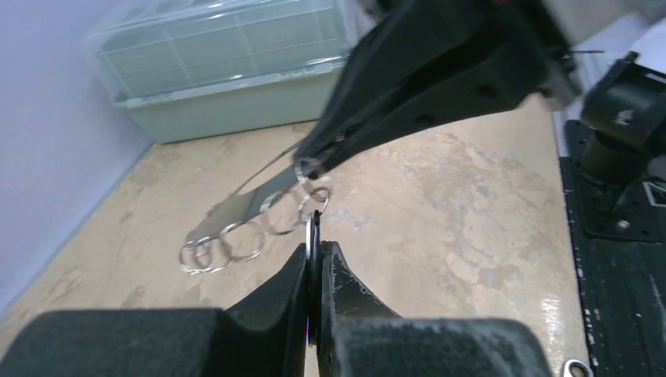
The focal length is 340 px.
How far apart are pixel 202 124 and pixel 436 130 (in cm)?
41.0

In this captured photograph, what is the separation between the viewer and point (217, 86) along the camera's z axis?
0.540 meters

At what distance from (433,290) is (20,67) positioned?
638 mm

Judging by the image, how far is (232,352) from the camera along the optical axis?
3.9cm

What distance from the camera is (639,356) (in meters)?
0.300

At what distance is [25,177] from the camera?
49.4 cm

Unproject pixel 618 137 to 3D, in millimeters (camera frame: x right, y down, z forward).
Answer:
(289, -56, 344)

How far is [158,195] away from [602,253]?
629mm

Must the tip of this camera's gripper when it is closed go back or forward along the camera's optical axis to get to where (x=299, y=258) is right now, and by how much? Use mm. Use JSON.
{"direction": "back", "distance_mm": 26}

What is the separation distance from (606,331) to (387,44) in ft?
1.175

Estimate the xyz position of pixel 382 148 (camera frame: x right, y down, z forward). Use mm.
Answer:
(70, -68, 540)

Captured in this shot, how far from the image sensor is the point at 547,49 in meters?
0.112

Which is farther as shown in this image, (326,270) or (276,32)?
(276,32)

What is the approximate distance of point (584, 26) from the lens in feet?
0.346

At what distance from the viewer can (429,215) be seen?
44.3 cm

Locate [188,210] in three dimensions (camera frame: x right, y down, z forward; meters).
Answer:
(-0.237, 0.029, 0.530)

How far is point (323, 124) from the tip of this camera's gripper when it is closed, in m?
0.061

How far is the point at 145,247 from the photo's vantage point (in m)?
0.496

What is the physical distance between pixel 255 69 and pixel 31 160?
0.362m

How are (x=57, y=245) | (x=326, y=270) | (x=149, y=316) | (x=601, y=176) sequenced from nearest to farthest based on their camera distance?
(x=149, y=316) → (x=326, y=270) → (x=601, y=176) → (x=57, y=245)

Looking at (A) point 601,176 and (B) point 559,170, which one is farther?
(B) point 559,170

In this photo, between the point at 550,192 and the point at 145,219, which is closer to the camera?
the point at 550,192

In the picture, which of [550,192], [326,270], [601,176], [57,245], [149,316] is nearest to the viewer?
[149,316]

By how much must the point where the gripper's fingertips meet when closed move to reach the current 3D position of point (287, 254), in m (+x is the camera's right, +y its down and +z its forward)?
(-0.058, 0.058, 0.295)

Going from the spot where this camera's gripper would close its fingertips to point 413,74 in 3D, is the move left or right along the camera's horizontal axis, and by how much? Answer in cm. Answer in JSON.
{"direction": "right", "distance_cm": 3.8}

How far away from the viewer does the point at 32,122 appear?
496 millimetres

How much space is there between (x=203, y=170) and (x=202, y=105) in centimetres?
11.0
